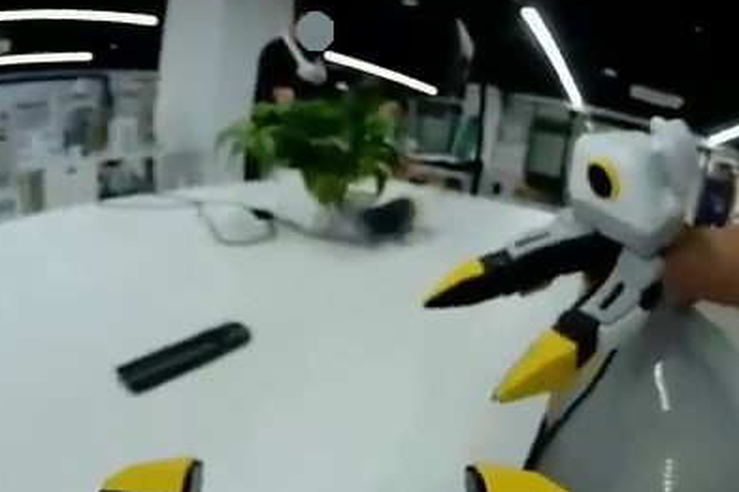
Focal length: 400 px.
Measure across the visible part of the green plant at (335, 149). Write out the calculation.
Real size ≈ 28.3 cm
Edges: (256, 162), (396, 140)
Size in pixels = √((396 − 256)² + (162 − 140)²) = 142 px
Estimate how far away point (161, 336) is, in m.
0.40
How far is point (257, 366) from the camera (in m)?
0.37
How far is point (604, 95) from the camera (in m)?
3.38
